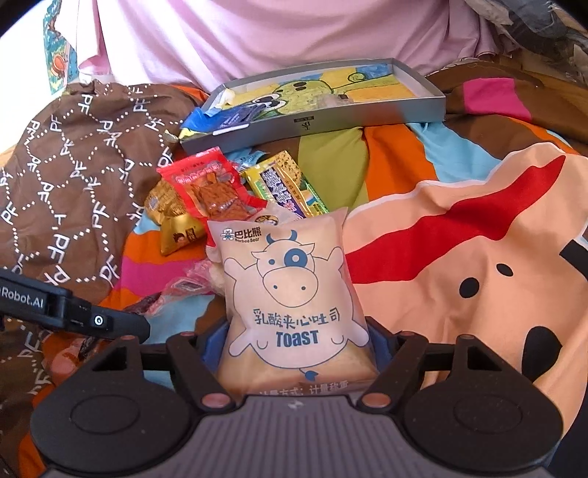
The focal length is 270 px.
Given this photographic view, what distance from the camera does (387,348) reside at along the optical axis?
0.314ft

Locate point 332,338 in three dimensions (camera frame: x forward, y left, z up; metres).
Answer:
(0.115, -0.015, -0.036)

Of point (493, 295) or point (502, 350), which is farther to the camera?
point (493, 295)

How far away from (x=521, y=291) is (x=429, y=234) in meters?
0.097

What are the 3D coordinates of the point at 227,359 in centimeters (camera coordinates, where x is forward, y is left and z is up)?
(10.7, 2.9, -4.4)

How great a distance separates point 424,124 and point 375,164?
115mm

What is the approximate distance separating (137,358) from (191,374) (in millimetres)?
20

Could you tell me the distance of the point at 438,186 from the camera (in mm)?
225

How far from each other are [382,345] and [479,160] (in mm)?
245

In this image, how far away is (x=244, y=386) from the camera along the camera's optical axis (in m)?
0.099

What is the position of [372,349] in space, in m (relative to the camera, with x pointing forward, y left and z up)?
(0.108, -0.032, -0.040)

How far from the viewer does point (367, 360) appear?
10.6 centimetres

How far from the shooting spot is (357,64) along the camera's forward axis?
0.428 metres

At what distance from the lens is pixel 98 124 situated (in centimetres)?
32.8

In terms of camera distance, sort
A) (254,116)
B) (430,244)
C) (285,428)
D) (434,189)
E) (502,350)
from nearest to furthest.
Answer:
(285,428), (502,350), (430,244), (434,189), (254,116)

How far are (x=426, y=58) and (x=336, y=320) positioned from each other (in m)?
0.551

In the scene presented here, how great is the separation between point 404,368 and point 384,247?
0.160 metres

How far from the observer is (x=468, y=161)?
237mm

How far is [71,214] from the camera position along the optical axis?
253 mm

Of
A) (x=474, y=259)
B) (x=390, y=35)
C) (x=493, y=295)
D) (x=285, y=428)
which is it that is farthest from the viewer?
(x=390, y=35)

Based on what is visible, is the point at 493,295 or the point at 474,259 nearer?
the point at 493,295

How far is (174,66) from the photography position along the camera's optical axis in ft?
1.406

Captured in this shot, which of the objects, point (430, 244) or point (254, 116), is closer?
point (430, 244)
